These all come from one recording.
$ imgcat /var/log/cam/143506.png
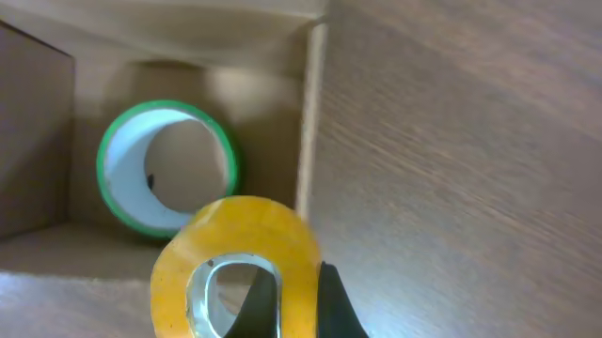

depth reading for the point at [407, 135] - 25 centimetres.
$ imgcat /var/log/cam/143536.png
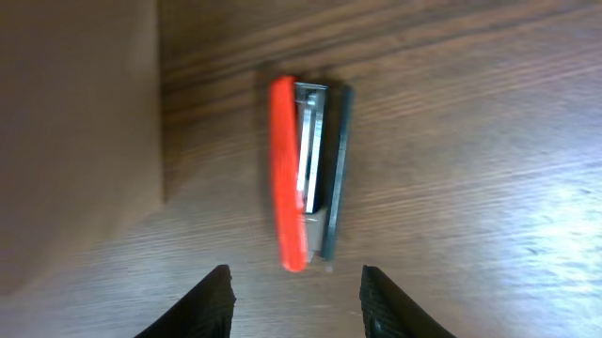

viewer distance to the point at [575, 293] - 16 centimetres.
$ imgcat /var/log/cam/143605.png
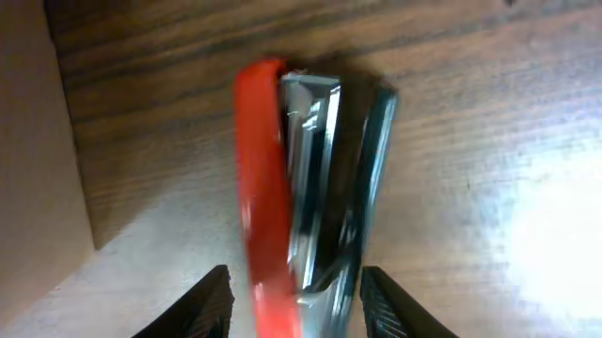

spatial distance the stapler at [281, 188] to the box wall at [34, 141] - 8 centimetres.
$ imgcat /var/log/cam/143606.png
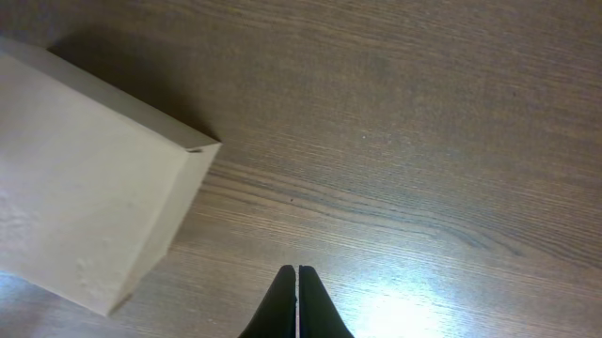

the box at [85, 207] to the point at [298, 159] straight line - 18 centimetres.
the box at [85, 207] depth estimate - 21 centimetres.
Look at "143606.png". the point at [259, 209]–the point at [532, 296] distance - 31 centimetres.
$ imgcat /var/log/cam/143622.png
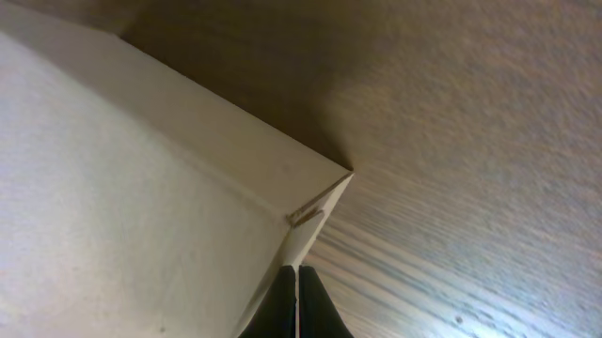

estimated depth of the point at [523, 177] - 15 centimetres.
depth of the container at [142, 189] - 9 centimetres.
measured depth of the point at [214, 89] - 20 centimetres.
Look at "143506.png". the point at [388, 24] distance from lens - 25 centimetres.
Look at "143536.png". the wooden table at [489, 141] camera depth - 15 centimetres.
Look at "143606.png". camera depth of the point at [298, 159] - 31 centimetres.
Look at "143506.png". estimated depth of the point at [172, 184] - 25 centimetres.
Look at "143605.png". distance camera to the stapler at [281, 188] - 9 centimetres.
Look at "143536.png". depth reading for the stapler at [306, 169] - 16 centimetres.
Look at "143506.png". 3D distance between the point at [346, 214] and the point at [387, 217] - 3 centimetres.
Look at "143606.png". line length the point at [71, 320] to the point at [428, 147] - 42 centimetres.
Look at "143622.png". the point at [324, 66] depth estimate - 17 centimetres.
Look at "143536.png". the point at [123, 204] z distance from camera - 16 centimetres.
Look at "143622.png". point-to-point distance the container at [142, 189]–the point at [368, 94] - 12 centimetres.
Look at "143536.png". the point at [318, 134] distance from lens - 16 centimetres.
